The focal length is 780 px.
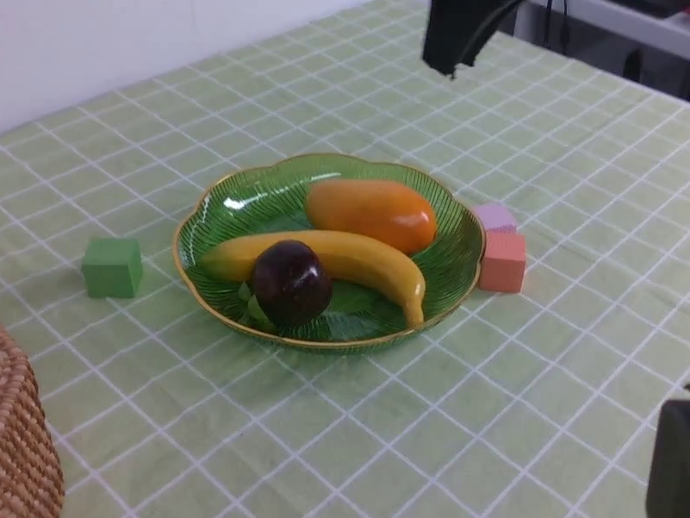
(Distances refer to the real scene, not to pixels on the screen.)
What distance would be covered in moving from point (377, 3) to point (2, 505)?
925 millimetres

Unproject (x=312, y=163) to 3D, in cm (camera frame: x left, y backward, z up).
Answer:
(2.9, -71.0, 8.7)

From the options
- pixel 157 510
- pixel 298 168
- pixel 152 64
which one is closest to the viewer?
pixel 157 510

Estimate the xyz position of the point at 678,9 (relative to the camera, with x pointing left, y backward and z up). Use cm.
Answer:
(-49.1, -111.8, 36.9)

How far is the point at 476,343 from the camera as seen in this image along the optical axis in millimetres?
619

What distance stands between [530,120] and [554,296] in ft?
1.00

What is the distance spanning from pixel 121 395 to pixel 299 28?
0.66m

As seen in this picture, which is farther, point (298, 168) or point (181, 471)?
point (298, 168)

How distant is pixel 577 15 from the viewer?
3.980 feet

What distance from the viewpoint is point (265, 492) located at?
1.672ft

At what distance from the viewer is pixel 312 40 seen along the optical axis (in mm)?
1041

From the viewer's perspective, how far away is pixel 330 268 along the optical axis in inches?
24.54

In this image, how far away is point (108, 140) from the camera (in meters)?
0.84

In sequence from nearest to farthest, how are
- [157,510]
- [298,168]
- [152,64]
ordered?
1. [157,510]
2. [298,168]
3. [152,64]

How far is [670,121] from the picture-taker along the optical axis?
0.90m

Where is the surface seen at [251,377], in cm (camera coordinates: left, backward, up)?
(6.9, -58.6, -8.8)

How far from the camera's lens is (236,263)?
61.4cm

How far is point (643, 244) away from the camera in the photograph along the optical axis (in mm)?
718

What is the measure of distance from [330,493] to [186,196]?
0.36 m

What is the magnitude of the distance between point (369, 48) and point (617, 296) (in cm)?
52.5

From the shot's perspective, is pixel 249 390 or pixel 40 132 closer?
pixel 249 390

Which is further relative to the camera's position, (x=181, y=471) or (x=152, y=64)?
(x=152, y=64)

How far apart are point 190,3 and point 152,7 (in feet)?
0.17
